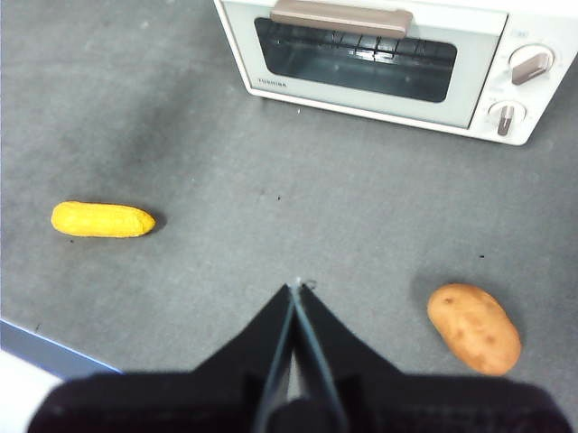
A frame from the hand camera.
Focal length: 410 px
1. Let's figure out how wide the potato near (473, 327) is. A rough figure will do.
~6 cm
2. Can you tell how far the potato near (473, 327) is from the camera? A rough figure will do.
~37 cm
